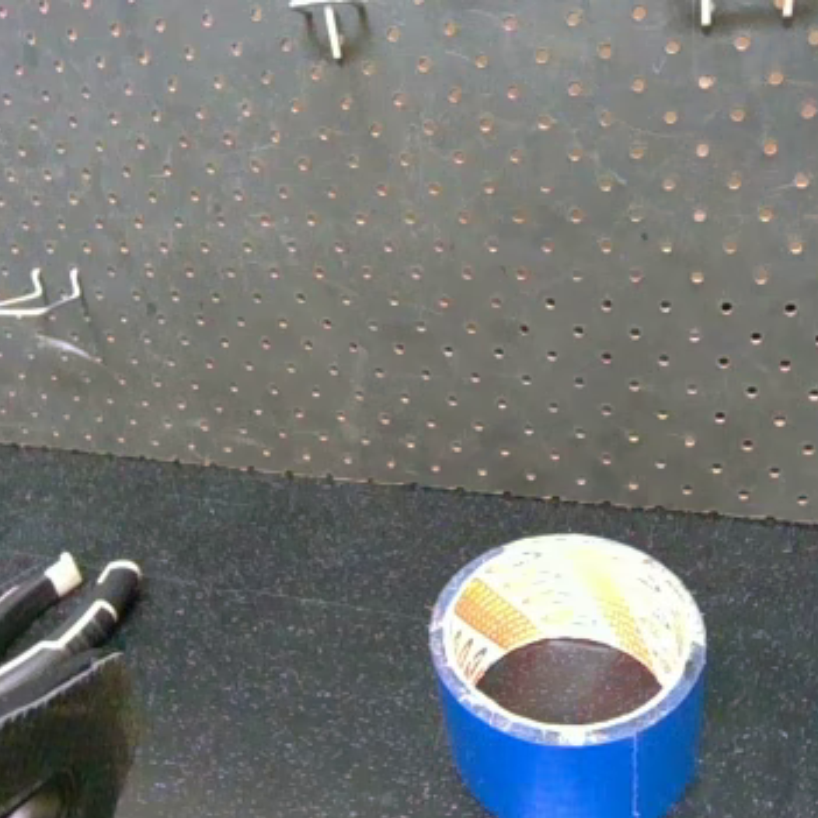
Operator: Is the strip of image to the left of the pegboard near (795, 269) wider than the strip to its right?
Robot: Yes
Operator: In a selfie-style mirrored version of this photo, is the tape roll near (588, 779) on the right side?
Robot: No
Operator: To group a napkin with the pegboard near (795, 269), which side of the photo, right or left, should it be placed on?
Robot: Right
